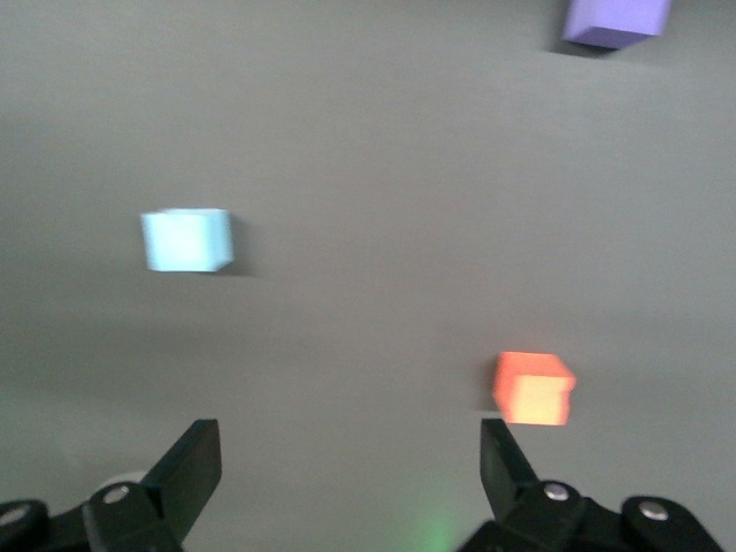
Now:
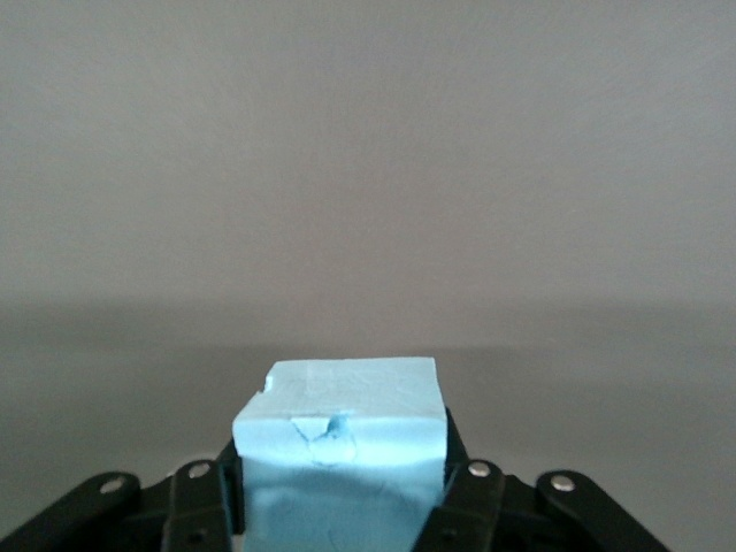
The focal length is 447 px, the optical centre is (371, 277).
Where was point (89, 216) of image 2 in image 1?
[34, 119]
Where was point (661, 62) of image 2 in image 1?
[377, 60]
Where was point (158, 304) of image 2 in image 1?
[77, 178]
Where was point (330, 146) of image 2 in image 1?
[181, 91]
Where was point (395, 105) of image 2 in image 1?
[219, 70]
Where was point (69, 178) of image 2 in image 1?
[21, 94]
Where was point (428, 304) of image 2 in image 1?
[239, 193]
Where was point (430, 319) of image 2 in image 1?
[240, 202]
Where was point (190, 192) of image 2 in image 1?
[97, 111]
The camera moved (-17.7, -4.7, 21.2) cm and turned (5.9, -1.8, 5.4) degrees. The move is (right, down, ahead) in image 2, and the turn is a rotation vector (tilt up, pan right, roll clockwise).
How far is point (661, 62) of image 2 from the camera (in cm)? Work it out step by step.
Same point in image 1: (377, 60)
Lens distortion: small
With the camera's turn undone = (377, 60) rotated by (-5.9, 1.8, -5.4) degrees = (373, 114)
Disparity in x = 373 - 661 = -288 px
Pixels from centre = 373 - 371 = 2 px
Depth = (focal length * move right - pixels from centre * move ahead) / disparity = (447 * (-17.7) - 2 * 21.2) / (-288) = (-7911.9 - 42.4) / (-288) = -7954.3 / (-288) = 27.6 cm
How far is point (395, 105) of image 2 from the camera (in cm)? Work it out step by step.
Same point in image 1: (219, 70)
Lens distortion: small
With the camera's turn undone = (219, 70) rotated by (-5.9, 1.8, -5.4) degrees = (224, 139)
Disparity in x = 224 - 395 = -171 px
Pixels from centre = 224 - 371 = -147 px
Depth = (focal length * move right - pixels from centre * move ahead) / disparity = (447 * (-17.7) - (-147) * 21.2) / (-171) = (-7911.9 - (-3116.4)) / (-171) = -4795.5 / (-171) = 28.0 cm
